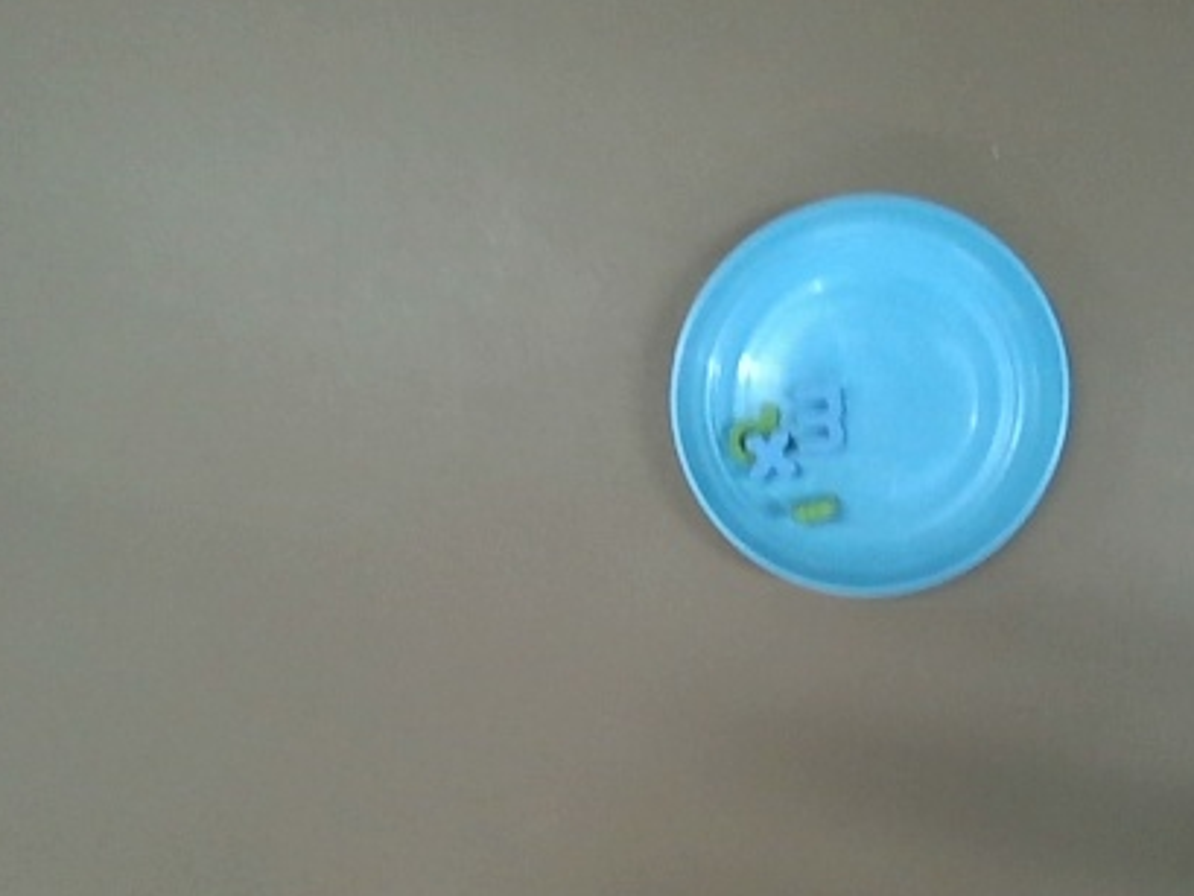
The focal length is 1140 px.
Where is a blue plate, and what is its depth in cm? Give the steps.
Pixel: (874, 377)
Endpoints: (672, 395), (1069, 395)
Size in the image = 1069 − 672 = 397 px
Actual size ≈ 20.1 cm
Depth = focal length × actual size ÷ size in the image = 1140 × 20.1 ÷ 397 = 57.7 cm
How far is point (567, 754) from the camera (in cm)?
63.3
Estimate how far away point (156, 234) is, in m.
0.61
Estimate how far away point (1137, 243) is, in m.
0.58
